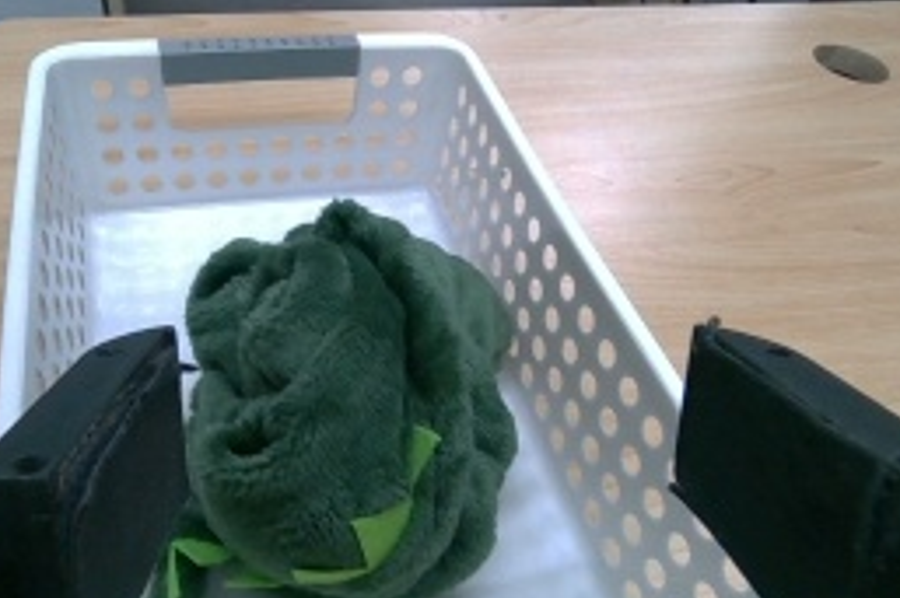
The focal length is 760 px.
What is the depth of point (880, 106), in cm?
46.5
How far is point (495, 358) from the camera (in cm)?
26.7
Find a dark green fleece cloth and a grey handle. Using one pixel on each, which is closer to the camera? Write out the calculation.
Dark green fleece cloth: at (351, 424), depth ≈ 17.0 cm
Grey handle: at (208, 61), depth ≈ 29.5 cm
Compare the depths: 17.0 < 29.5
Answer: dark green fleece cloth
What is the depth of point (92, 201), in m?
0.322
